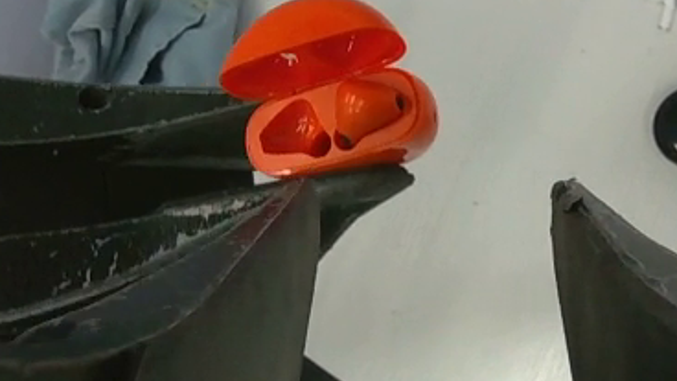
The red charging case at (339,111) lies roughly 0.037 m from the fingertips.
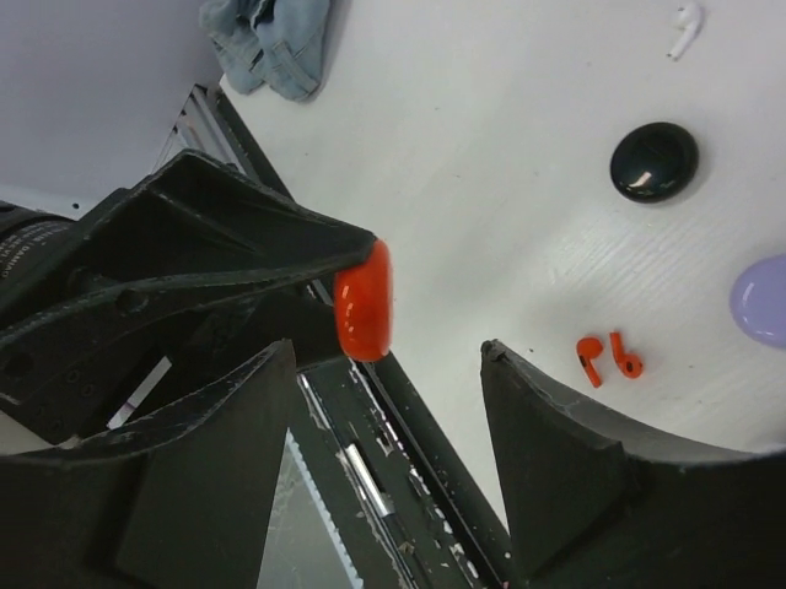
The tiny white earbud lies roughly 0.295 m from the fingertips.
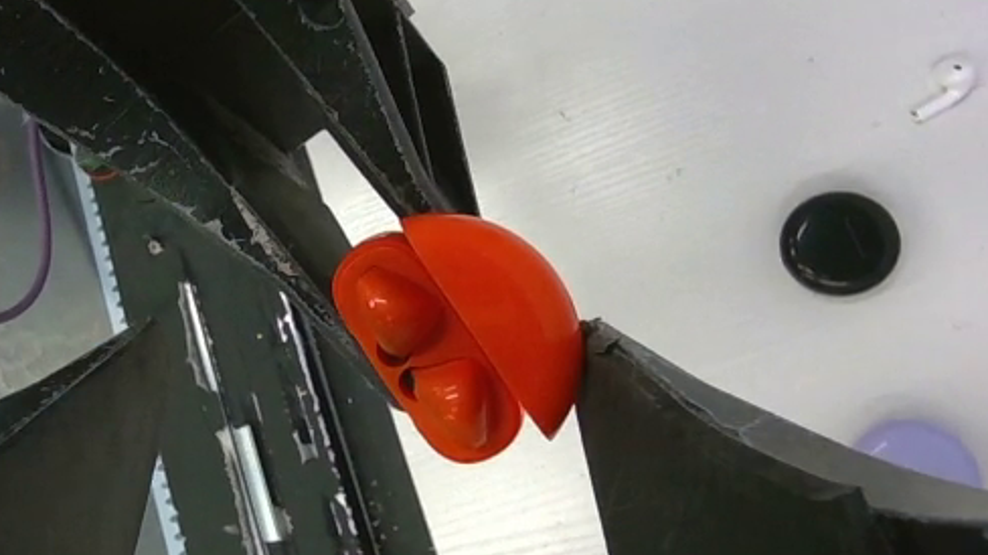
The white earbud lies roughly 0.354 m from the fingertips.
